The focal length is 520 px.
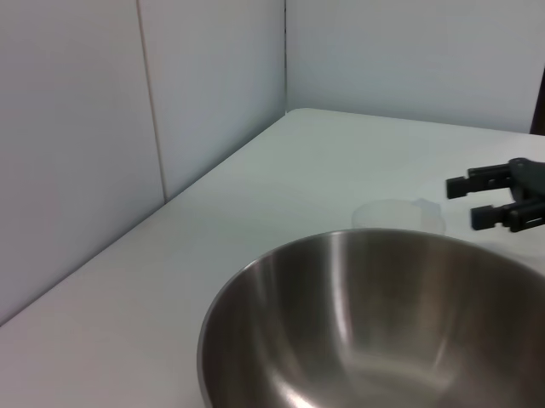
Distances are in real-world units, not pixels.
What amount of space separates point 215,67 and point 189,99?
7.0 centimetres

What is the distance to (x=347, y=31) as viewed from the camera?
798 millimetres

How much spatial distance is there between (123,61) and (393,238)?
1.004 ft

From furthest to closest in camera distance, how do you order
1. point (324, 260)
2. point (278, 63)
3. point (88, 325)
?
1. point (278, 63)
2. point (88, 325)
3. point (324, 260)

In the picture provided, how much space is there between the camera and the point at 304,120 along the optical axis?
2.700ft

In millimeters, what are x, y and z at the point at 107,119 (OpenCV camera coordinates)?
(-150, -82, 492)

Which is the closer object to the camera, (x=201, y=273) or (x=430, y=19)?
(x=201, y=273)

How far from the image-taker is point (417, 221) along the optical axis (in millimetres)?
546

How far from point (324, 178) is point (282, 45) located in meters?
0.301

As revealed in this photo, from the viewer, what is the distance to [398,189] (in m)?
0.610

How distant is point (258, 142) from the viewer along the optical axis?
75.2cm

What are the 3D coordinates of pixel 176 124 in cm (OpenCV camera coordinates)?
(-10.4, -9.5, 59.9)

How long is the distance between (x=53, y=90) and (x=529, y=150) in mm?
580

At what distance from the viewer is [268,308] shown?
339 mm

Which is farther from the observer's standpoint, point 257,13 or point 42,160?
point 257,13

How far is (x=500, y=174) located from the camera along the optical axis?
0.456m

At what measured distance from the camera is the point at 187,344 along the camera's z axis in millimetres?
401
